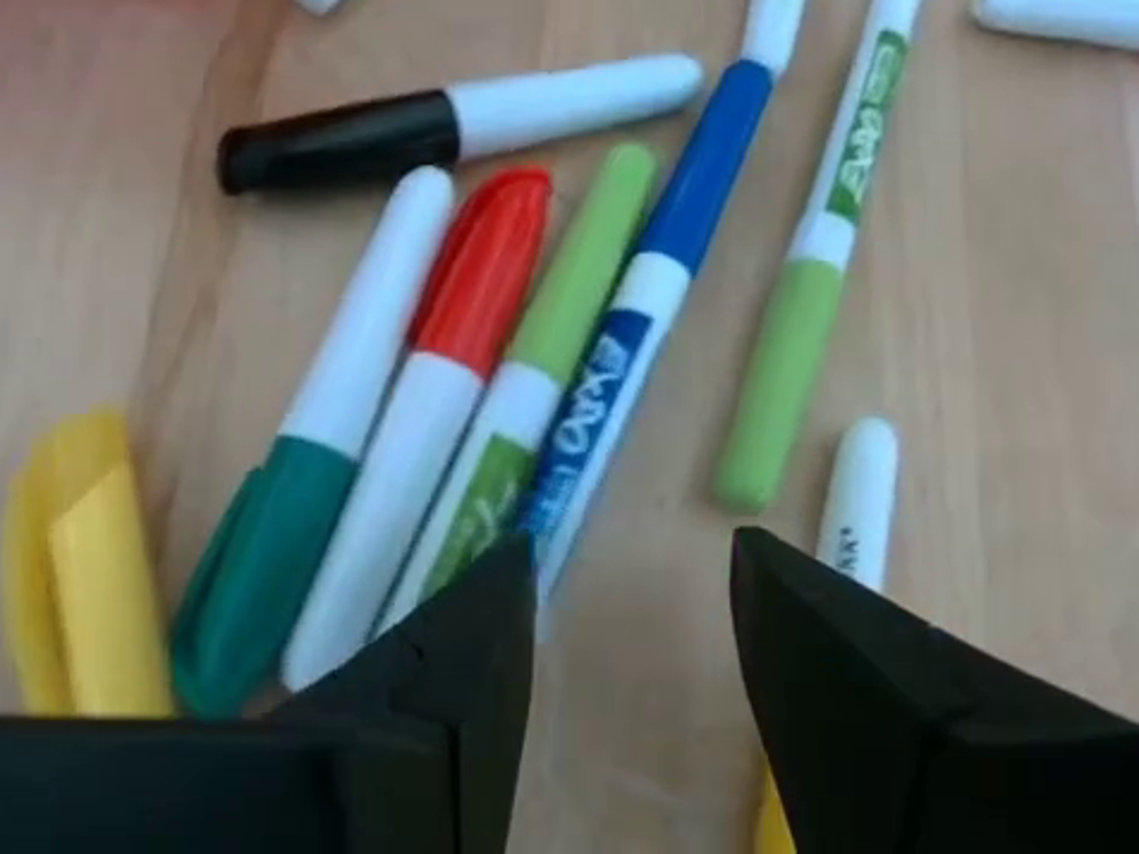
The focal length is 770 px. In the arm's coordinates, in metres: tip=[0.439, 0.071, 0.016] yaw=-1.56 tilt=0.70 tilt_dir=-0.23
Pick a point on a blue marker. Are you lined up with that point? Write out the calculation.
Blue marker: pixel (561, 520)
Where the gripper would land if lowered straight down: (591, 573)
Gap right in the image ≈ -0.006 m
Gap up in the image ≈ 0.007 m
Image right, in the arm's axes = (cos(yaw), sin(yaw)) = (cos(-1.56), sin(-1.56)) = (0.011, -1.000)
Image up, in the arm's axes = (-sin(yaw), cos(yaw)) = (1.000, 0.011)
Move = gap right · image right + gap up · image up = -0.006 · (0.011, -1.000) + 0.007 · (1.000, 0.011) = (0.007, 0.006) m
Goal = tip + move = (0.439, 0.071) + (0.007, 0.006) = (0.446, 0.077) m
Distance to move = √(0.007² + 0.006²) = 0.009 m
Lined up (within 0.02 m)? 0.009 < 0.02, so yes
